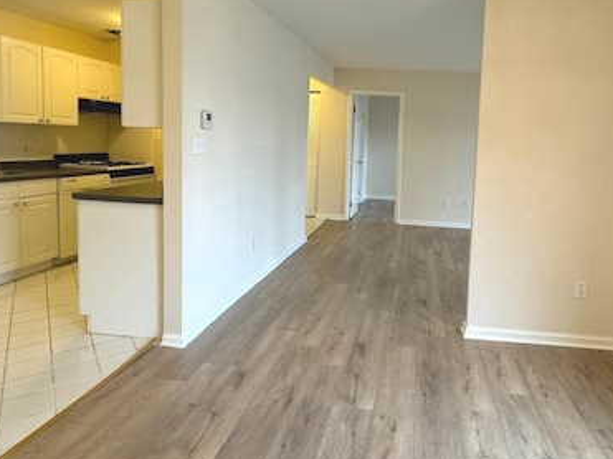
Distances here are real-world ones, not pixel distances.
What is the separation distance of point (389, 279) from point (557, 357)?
5.68 ft

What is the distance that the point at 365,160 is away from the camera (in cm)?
848

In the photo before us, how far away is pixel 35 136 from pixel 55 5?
142cm

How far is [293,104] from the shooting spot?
4.48 metres

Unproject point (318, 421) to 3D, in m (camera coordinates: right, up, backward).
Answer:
(0.09, -0.88, -2.01)

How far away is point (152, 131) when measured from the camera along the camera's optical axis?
5.13m

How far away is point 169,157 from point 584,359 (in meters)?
2.89

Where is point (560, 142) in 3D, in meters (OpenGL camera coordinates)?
(1.68, 0.57, -2.32)

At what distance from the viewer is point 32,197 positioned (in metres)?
4.00

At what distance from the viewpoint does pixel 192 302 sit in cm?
287

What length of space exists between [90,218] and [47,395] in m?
1.06

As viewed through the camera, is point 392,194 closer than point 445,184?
No

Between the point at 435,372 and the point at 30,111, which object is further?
the point at 30,111

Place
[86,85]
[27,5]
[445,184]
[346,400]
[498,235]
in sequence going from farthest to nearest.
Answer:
1. [445,184]
2. [86,85]
3. [27,5]
4. [498,235]
5. [346,400]

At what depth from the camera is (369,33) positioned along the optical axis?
3943 millimetres

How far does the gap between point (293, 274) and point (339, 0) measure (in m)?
2.58

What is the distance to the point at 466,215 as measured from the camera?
6159mm

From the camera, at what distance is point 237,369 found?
2513mm

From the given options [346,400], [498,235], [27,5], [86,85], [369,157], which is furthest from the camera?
[369,157]

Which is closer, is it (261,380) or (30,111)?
(261,380)

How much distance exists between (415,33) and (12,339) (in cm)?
404

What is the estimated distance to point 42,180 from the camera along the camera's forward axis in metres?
4.06

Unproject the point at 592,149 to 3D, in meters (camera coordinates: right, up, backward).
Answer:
(1.87, 0.52, -2.28)
